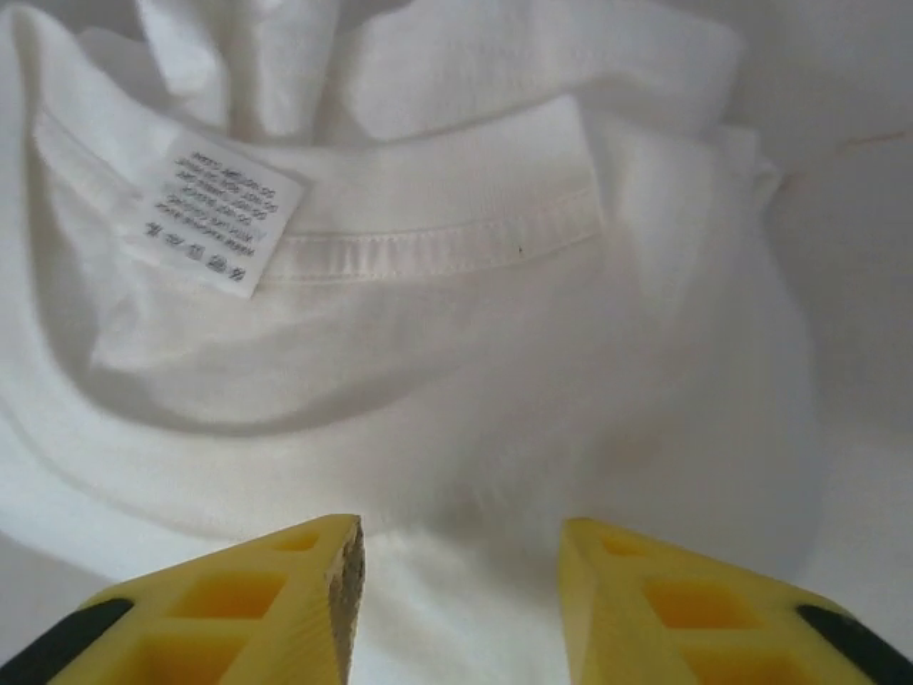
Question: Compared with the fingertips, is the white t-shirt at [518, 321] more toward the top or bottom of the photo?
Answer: The white t-shirt at [518, 321] is closer to the top edge than the fingertips.

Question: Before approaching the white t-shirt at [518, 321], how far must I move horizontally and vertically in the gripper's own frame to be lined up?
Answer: You'd move 12 millimetres to the right and 24 millimetres up.

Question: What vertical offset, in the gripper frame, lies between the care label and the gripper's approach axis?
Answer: That's 44 millimetres up, gripper frame.

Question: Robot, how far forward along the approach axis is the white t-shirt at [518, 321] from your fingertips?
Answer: 36 millimetres along the approach axis.

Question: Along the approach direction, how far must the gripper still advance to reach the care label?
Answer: About 49 millimetres along the axis.

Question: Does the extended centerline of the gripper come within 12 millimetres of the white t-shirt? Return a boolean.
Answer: False

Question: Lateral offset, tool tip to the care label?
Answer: Should be 52 millimetres to the left.

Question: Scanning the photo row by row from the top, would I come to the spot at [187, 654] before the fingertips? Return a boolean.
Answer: False.

